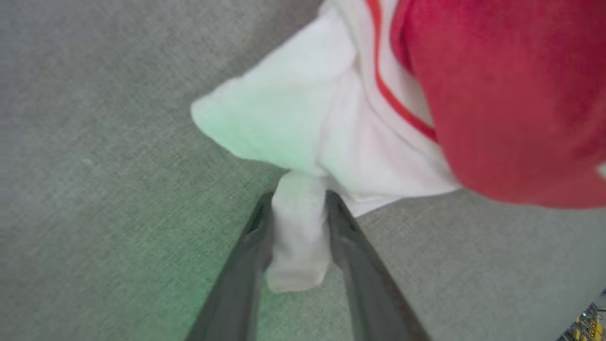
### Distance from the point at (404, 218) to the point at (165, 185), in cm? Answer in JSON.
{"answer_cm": 11.4}

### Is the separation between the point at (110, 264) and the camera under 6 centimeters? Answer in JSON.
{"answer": false}

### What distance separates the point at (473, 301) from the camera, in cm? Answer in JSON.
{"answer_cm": 13.0}

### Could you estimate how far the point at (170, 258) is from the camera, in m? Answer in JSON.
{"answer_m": 0.103}

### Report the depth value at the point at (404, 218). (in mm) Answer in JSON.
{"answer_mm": 117}

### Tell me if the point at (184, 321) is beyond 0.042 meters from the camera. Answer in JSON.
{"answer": true}

